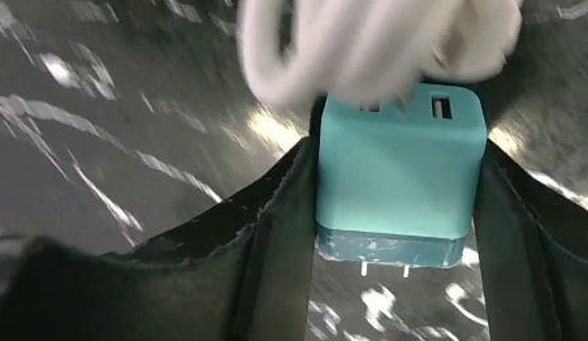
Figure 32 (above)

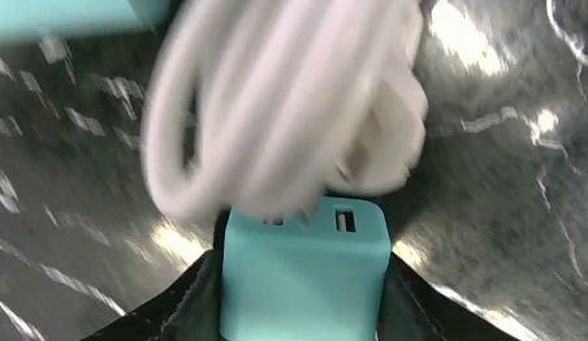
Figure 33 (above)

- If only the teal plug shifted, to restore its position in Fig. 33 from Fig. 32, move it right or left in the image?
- left
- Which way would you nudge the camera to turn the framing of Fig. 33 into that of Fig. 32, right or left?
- left
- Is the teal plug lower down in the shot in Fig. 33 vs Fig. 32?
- yes
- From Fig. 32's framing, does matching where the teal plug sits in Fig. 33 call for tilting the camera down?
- no
